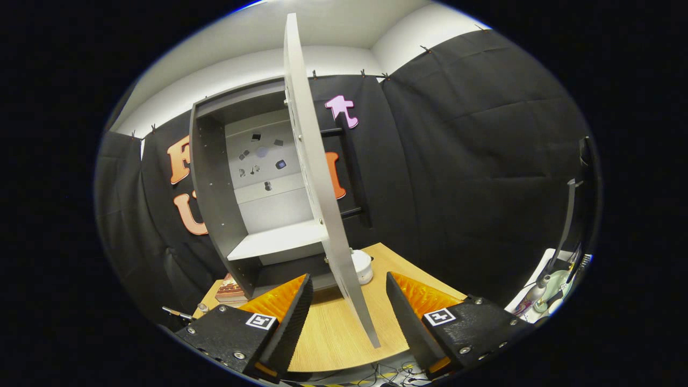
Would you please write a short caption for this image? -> A robot gripper faces an open cabinet on a wooden tabletop.
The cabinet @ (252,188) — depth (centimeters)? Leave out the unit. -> 56
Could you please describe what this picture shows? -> A fisheye view shows a two-finger gripper in front of a cabinet with its door open on a wooden table, with black curtains and colourful letters behind it.
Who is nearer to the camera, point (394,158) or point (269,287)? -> point (269,287)
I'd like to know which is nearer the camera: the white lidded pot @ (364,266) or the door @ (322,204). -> door
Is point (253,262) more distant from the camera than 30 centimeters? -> Yep
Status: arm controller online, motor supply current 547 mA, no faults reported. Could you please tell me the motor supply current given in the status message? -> The motor supply current is 547 mA.
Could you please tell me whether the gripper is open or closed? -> It is open.
